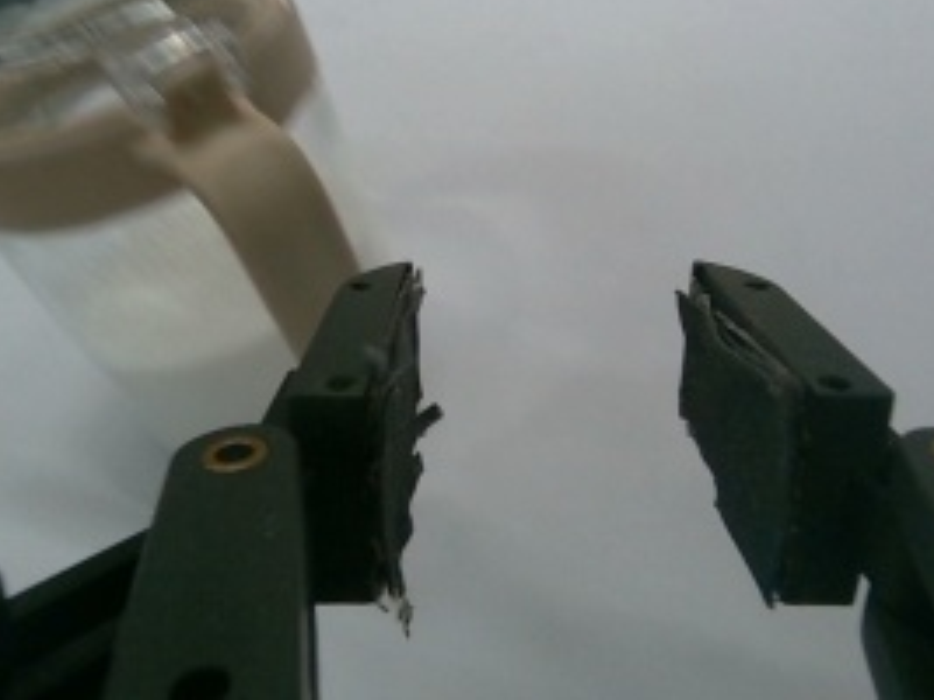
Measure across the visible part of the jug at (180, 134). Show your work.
True size ~ 7.0 cm
Endpoints: (4, 250), (308, 52)
Size in pixels = sqrt((308 - 4)**2 + (250 - 52)**2) = 363 px
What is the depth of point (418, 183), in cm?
27.1
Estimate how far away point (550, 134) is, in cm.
27.7
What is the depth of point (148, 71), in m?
0.116
